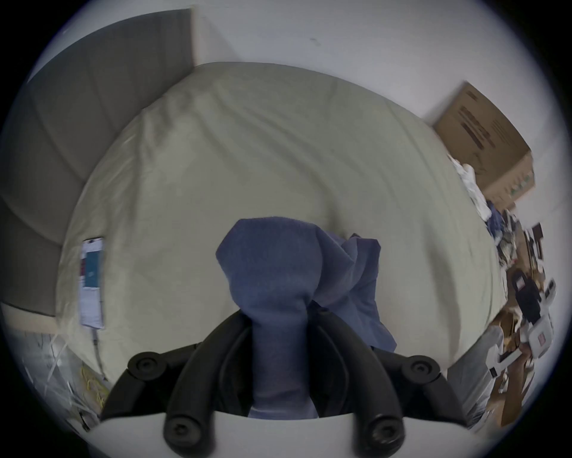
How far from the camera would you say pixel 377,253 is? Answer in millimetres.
238 millimetres
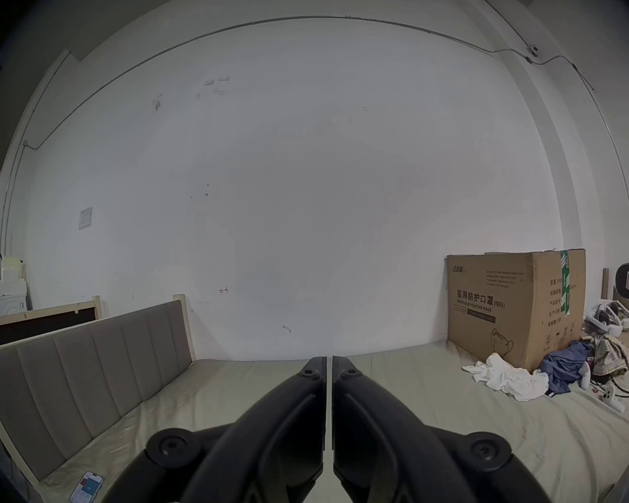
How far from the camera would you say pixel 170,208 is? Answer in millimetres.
1168 millimetres
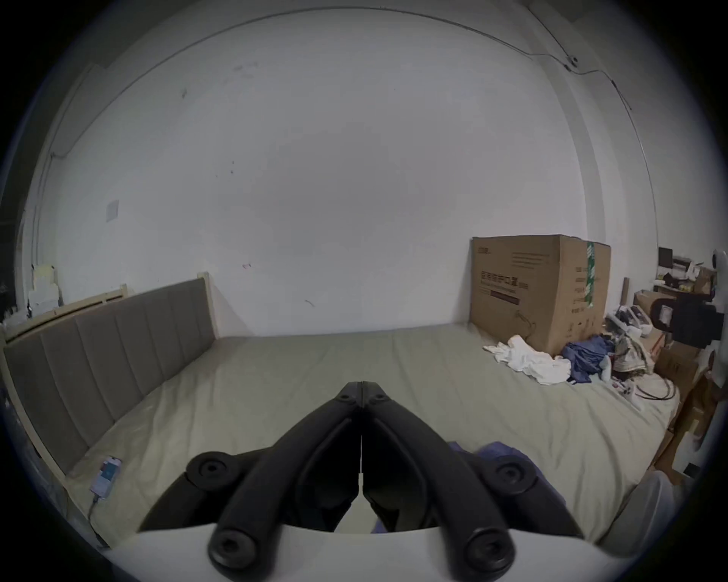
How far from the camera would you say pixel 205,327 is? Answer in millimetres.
945 millimetres
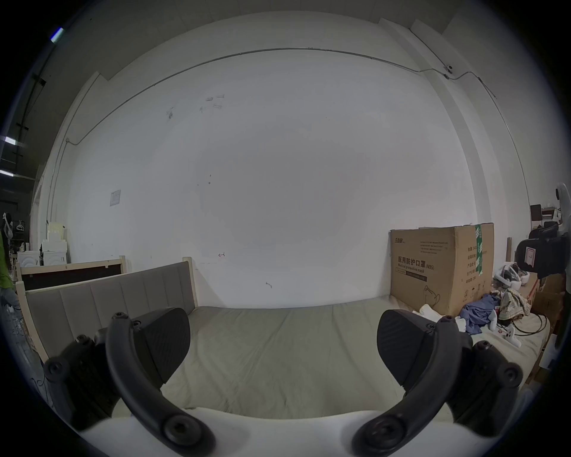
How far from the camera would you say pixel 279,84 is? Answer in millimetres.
1215 millimetres
